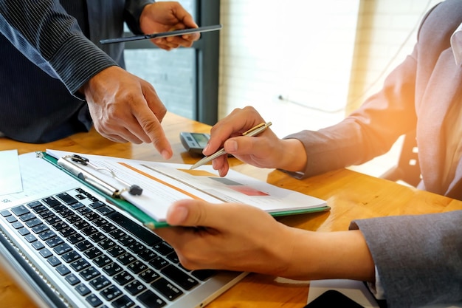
(1) Say how far the black tablet at 163,35 is from the clipboard at 244,191.
a) 0.346m
b) 0.232m
Solution: a) 0.346m
(2) Say how far the document with graph at 185,185 is from pixel 212,247.
a) 0.120m
b) 0.077m
Solution: a) 0.120m
(3) Say how far the clipboard metal clip at 94,179 is from pixel 190,218.
a) 0.126m
b) 0.208m
c) 0.076m
d) 0.046m
Solution: a) 0.126m
(4) Say how far pixel 438,33 is from pixel 92,30.
a) 0.344m
b) 1.963m
c) 1.099m
d) 0.615m
Solution: d) 0.615m
(5) Looking at this photo, what's the depth of the clipboard metal clip at 94,179?
a) 3.633m
b) 0.986m
c) 1.893m
d) 0.514m
Solution: d) 0.514m
(6) please estimate depth for the clipboard at 244,191
a) 0.330m
b) 0.658m
Solution: b) 0.658m
(7) Between the document with graph at 185,185 and the black tablet at 163,35, which is nearer the lens?
a) the document with graph
b) the black tablet
Solution: a) the document with graph
(8) Seen from the camera, which is farther off, pixel 92,30 or pixel 190,218?
a) pixel 190,218
b) pixel 92,30
Solution: b) pixel 92,30
